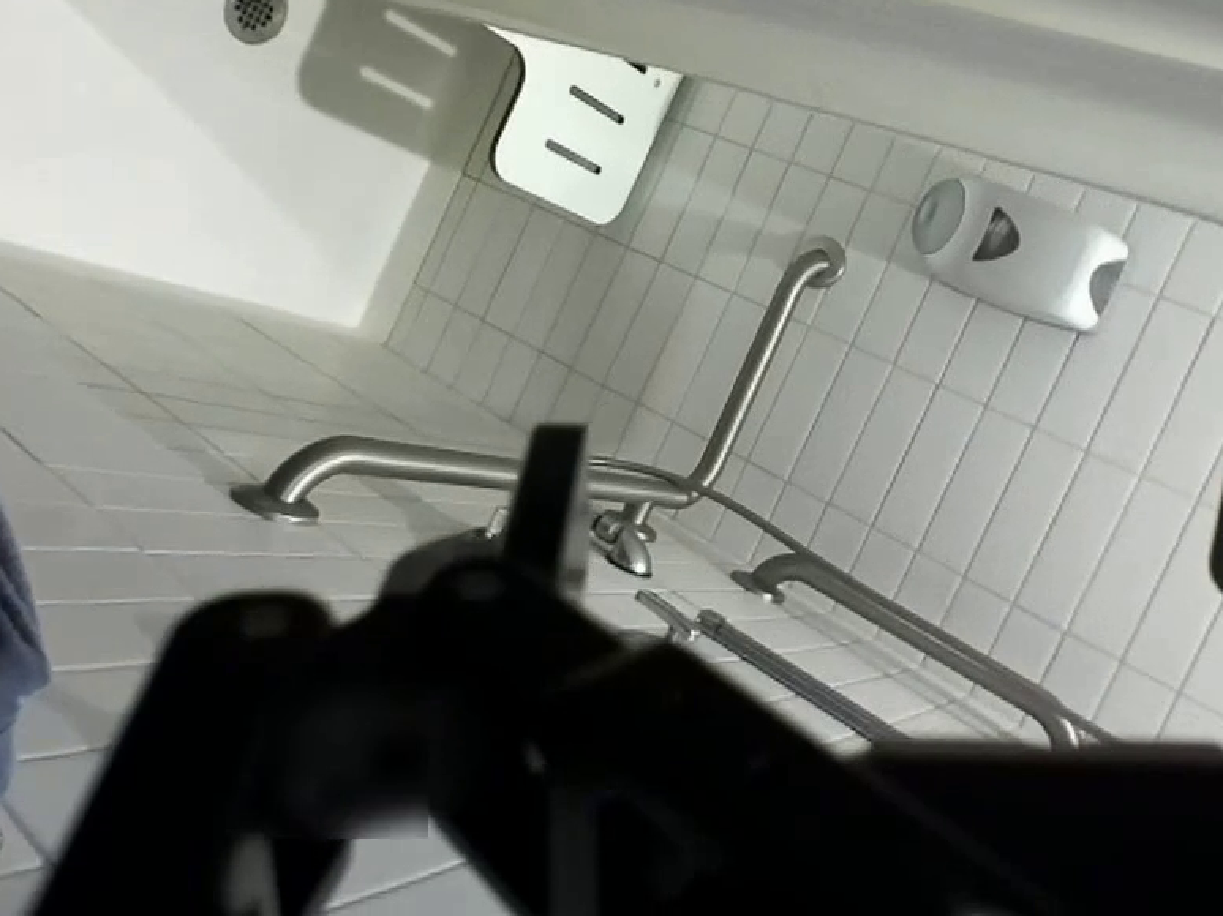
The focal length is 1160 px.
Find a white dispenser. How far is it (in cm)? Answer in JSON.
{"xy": [1026, 255], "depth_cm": 144.0}
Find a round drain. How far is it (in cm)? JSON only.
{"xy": [255, 8], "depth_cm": 172.7}
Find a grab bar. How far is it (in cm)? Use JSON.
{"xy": [915, 629], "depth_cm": 136.7}
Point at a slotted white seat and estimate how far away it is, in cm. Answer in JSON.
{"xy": [585, 127], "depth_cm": 170.9}
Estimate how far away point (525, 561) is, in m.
0.122
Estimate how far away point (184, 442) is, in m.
1.104
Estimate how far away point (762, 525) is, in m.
1.547
